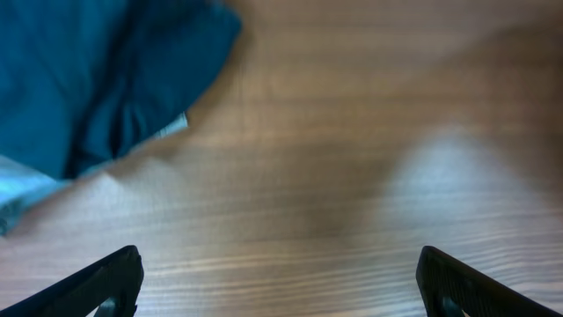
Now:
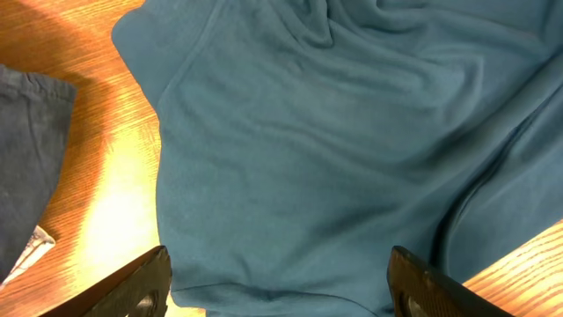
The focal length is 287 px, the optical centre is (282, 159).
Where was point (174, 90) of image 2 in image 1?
[294, 50]
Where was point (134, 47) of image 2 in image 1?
[277, 15]
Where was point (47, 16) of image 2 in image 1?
out of view
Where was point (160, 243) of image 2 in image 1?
[253, 149]
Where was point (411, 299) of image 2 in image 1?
on the gripper
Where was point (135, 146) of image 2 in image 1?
[258, 78]
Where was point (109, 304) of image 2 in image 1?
on the gripper
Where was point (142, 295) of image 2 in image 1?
on the gripper
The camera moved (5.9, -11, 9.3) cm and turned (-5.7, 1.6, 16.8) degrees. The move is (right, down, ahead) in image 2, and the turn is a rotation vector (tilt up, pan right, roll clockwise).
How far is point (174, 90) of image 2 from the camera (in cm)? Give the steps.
Same point in image 1: (294, 50)
Lens distortion: small
With the camera's turn undone = (294, 50) rotated by (5.7, -1.6, -16.8) degrees = (249, 19)
Shift in x = 249 - 174 = 75 px
Pixels from centre = 249 - 282 = -33 px
Depth = (focal length · move right - pixels from centre · move ahead) / shift = (287 · 5.9 - (-33) · 9.3) / 75 = (1693.3 - (-306.9)) / 75 = 2000.2 / 75 = 26.7 cm
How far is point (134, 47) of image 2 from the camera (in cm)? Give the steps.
Same point in image 1: (277, 15)
Lens distortion: small
With the camera's turn undone = (277, 15) rotated by (5.7, -1.6, -16.8) degrees = (220, -13)
Shift in x = 220 - 134 = 86 px
Pixels from centre = 220 - 282 = -62 px
Depth = (focal length · move right - pixels from centre · move ahead) / shift = (287 · 5.9 - (-62) · 9.3) / 86 = (1693.3 - (-576.6)) / 86 = 2269.9 / 86 = 26.4 cm
